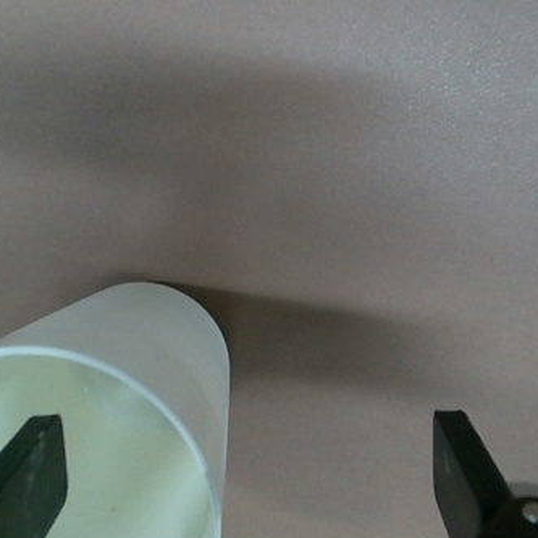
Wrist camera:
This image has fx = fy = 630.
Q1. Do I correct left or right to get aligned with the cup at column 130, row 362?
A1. left

